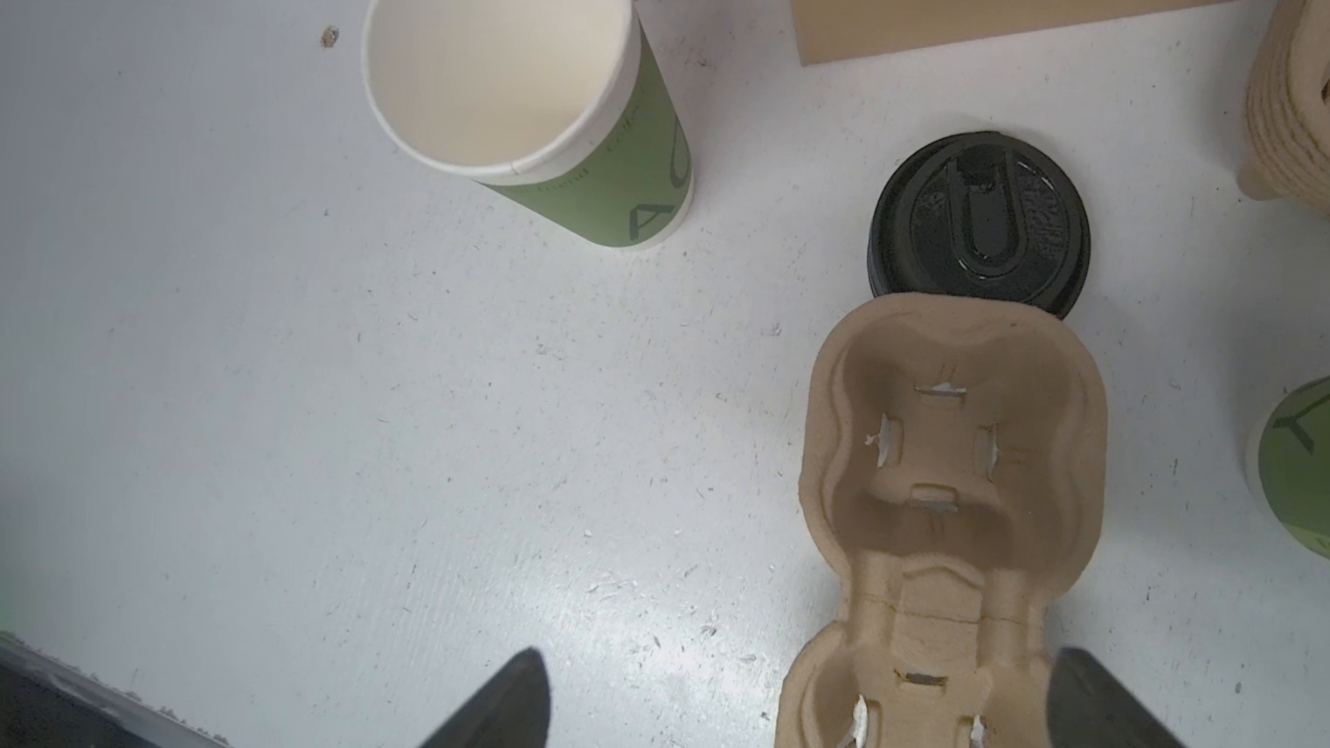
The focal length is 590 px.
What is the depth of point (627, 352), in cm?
27.4
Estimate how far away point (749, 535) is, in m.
0.254
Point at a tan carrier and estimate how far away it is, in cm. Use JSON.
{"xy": [948, 459], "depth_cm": 24.1}
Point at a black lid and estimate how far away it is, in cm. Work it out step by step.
Location: (980, 225)
Endpoints: (875, 206), (1090, 231)
Size in pixels = sqrt((1090 - 875)^2 + (231 - 206)^2) = 216 px
Actual size ≈ 8.1 cm
Depth = focal length * actual size / size in pixels = 590 * 8.1 / 216 = 22.1 cm
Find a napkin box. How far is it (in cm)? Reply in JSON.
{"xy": [1041, 0], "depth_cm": 24.9}
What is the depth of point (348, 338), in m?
0.297
